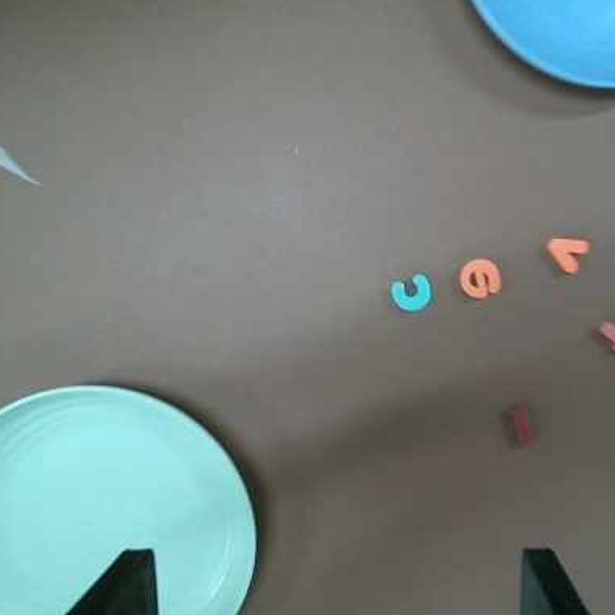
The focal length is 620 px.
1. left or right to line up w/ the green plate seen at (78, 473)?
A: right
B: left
B
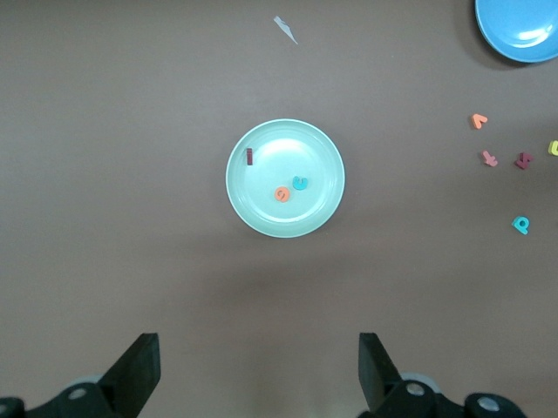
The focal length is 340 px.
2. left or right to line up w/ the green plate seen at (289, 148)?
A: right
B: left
A
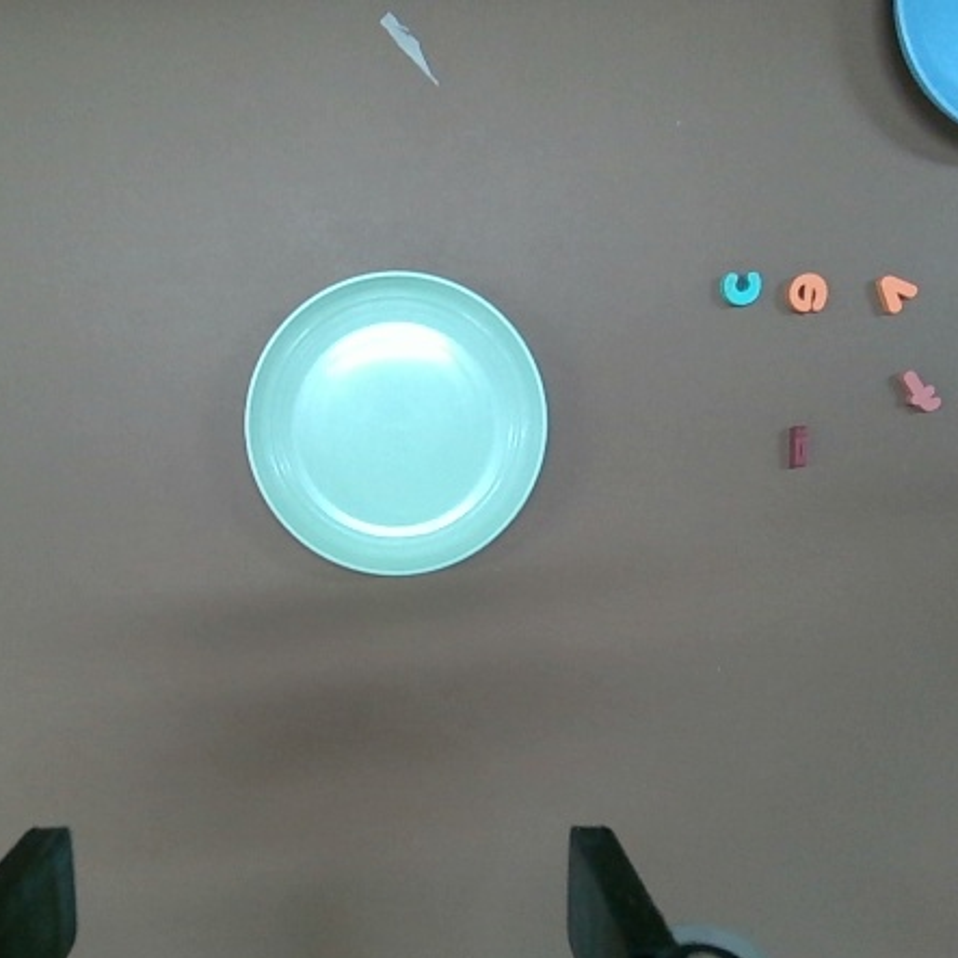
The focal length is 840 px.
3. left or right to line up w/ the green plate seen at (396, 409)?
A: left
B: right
B
